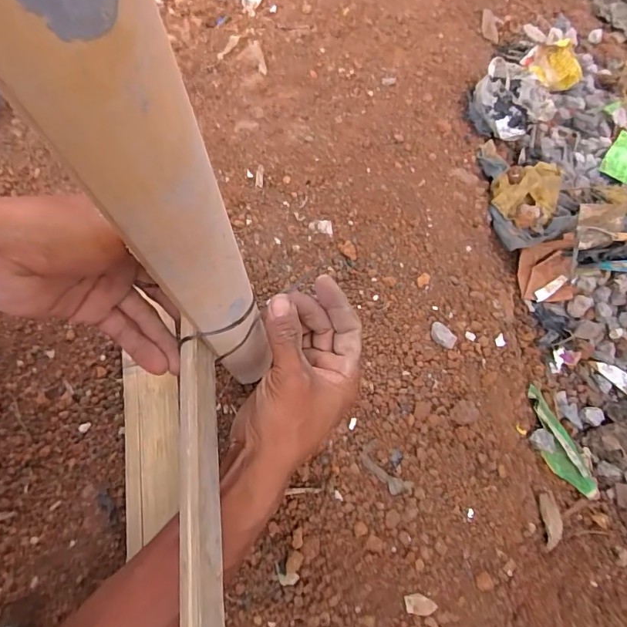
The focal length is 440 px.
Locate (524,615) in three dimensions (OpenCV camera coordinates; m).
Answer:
(0.173, 0.247, 0.377)

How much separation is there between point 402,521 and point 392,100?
1.561 ft

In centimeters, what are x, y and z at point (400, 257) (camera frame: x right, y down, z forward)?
(9.5, -6.1, 48.0)

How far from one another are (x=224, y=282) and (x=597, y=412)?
1.554 feet

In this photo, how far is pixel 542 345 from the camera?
509 millimetres

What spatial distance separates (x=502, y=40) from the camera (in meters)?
0.638

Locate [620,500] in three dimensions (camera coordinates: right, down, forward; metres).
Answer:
(0.328, 0.198, 0.485)

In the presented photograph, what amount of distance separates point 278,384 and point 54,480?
11.09 inches

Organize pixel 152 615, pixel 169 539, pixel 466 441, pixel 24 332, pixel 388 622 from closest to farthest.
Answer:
pixel 152 615
pixel 169 539
pixel 388 622
pixel 466 441
pixel 24 332

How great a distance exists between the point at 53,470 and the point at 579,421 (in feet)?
1.809

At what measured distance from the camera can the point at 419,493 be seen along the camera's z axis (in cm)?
40.2

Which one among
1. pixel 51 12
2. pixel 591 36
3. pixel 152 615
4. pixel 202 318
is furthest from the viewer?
pixel 591 36

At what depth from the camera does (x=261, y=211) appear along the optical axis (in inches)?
19.81

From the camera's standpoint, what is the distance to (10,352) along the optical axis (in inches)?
18.07

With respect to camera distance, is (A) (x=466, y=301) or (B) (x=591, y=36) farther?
(B) (x=591, y=36)

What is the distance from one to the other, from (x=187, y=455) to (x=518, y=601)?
31.9cm

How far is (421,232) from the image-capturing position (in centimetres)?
48.8

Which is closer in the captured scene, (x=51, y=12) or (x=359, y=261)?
(x=51, y=12)

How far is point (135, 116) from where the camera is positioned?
0.112 m

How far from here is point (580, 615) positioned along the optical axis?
42.9 centimetres

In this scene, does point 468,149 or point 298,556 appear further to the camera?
point 468,149

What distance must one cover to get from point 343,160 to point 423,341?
23.0 cm

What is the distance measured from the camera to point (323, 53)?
1.912 feet
